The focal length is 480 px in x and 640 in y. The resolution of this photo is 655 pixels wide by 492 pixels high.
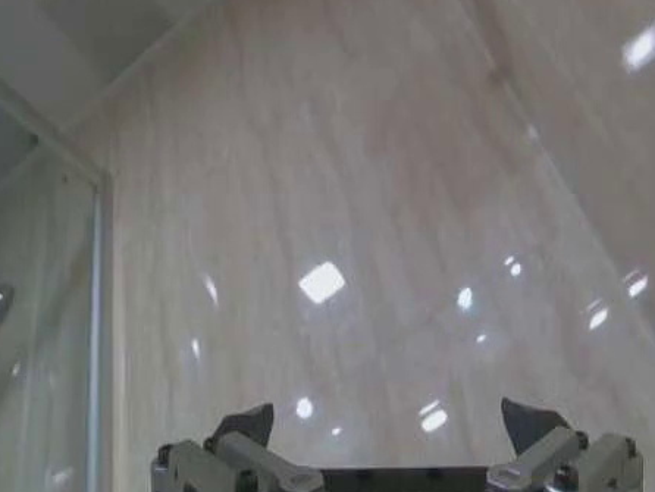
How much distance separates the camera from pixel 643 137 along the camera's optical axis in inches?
19.71

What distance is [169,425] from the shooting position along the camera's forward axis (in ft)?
3.42

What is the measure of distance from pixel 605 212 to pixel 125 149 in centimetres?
141.0

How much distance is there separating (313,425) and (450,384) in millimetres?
260

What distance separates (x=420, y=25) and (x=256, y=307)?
646 millimetres

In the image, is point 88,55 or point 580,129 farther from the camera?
point 88,55

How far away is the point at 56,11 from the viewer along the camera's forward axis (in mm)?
1633

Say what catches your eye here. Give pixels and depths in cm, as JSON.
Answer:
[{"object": "wall tiles", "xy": [382, 250], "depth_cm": 98.3}]

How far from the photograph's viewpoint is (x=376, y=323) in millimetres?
919

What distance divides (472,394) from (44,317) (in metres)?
1.05

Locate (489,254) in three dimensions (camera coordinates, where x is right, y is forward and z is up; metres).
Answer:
(0.301, 0.870, -0.012)

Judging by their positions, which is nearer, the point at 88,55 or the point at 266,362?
the point at 266,362

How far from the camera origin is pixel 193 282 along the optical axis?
1.20m

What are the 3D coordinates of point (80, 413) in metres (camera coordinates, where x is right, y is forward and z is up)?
(-0.559, 1.119, -0.286)

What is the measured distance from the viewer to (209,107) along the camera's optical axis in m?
1.48

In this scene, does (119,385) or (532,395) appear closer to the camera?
(532,395)

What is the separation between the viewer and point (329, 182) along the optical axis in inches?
44.06

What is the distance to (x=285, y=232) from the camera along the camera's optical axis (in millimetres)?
1120
